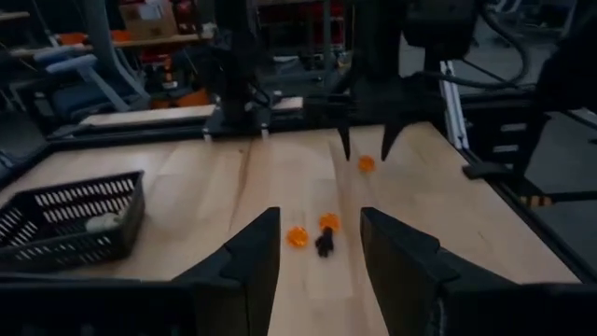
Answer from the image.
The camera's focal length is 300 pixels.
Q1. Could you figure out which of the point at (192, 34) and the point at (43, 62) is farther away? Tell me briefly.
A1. The farther one is the point at (192, 34).

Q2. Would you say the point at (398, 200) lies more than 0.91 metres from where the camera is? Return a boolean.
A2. False

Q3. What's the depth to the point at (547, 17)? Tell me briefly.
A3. I'd say 4.04 metres.

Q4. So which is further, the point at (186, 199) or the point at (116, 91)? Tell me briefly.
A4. The point at (116, 91) lies farther out.

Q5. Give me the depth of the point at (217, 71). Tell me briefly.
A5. The depth is 0.50 metres.

